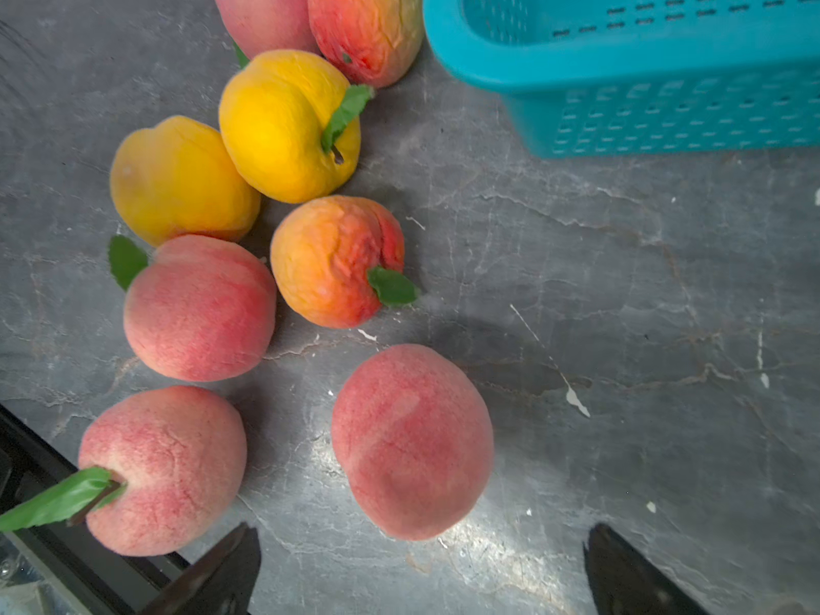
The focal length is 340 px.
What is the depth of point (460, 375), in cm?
15.6
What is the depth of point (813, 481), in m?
0.153
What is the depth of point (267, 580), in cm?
20.9
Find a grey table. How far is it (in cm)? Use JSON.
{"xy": [689, 319], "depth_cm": 17.5}
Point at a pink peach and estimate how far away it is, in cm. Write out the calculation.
Pixel: (414, 442)
Endpoints: (347, 476), (485, 404)
Span in the image = √((485 - 347)² + (476 - 404)²) = 156 px
True span ≈ 6.4 cm
Depth = focal length · true span / span in the image = 340 · 6.4 / 156 = 13.9 cm
